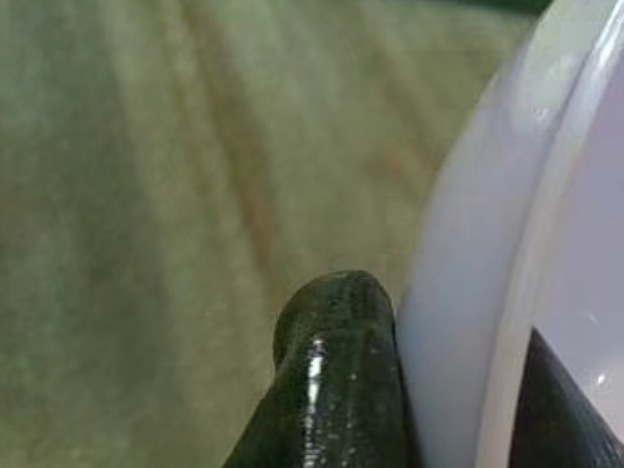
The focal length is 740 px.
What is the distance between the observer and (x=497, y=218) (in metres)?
0.063

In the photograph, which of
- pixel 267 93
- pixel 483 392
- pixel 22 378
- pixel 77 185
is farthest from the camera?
pixel 267 93

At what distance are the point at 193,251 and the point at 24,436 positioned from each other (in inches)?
1.89

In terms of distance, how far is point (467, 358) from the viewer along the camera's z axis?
63 millimetres

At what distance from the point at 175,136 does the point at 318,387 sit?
0.115 metres

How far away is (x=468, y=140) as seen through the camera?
0.254 ft

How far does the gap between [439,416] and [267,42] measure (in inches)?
6.10

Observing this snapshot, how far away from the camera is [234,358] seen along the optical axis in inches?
5.52

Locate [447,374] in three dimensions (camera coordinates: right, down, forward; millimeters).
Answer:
(12, 13, 65)

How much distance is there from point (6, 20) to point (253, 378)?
0.353 ft

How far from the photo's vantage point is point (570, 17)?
0.069 metres

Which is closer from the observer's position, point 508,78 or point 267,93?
point 508,78

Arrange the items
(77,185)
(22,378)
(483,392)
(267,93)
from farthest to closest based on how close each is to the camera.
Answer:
(267,93) → (77,185) → (22,378) → (483,392)

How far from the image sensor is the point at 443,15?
0.235m

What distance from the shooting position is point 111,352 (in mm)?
135

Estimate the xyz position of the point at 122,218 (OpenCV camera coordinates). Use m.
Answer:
(-0.038, -0.003, 0.155)

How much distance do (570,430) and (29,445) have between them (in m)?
0.092

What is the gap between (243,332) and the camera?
0.472ft

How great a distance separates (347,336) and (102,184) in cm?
10.0

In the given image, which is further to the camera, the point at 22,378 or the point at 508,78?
the point at 22,378

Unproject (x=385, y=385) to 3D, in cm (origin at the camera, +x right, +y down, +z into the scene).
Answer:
(0.7, 1.4, 6.9)

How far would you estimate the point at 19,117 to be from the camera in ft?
0.545
